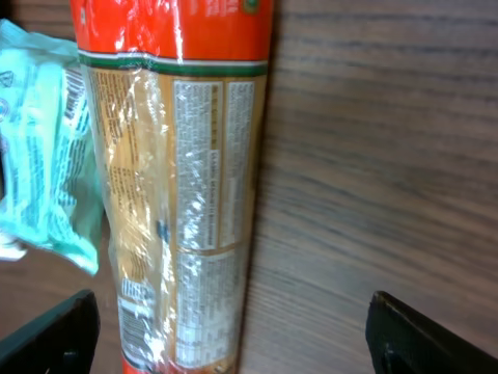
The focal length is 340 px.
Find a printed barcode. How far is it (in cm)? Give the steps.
Pixel: (74, 77)
Endpoints: (73, 115), (75, 69)
Span in the image = √((75 - 73)² + (115 - 69)²) = 46 px
Real span ≈ 2.2 cm
Distance from the camera = focal length · real span / span in the image = 340 · 2.2 / 46 = 16.3 cm
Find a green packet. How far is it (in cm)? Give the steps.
Pixel: (49, 211)
Endpoints: (46, 37), (49, 250)
Span in the image = √((49 - 46)² + (250 - 37)²) = 213 px
Real span ≈ 11.9 cm
Distance from the camera = focal length · real span / span in the image = 340 · 11.9 / 213 = 19.0 cm
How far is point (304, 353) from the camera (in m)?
0.216
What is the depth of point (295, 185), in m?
0.171
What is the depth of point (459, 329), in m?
0.175
